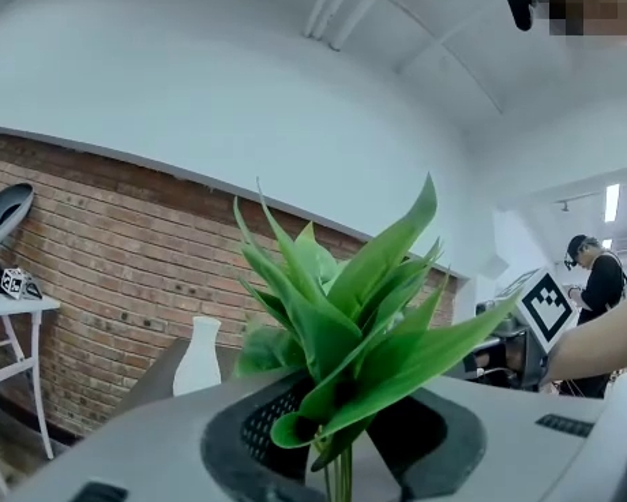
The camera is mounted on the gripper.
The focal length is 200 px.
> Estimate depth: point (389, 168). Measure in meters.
About 1.22 m
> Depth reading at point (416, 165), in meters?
About 1.34 m
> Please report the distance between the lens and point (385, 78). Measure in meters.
About 1.41 m
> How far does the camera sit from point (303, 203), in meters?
About 0.96 m
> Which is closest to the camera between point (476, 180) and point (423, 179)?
Point (423, 179)
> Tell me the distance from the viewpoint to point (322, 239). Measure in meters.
About 1.12 m
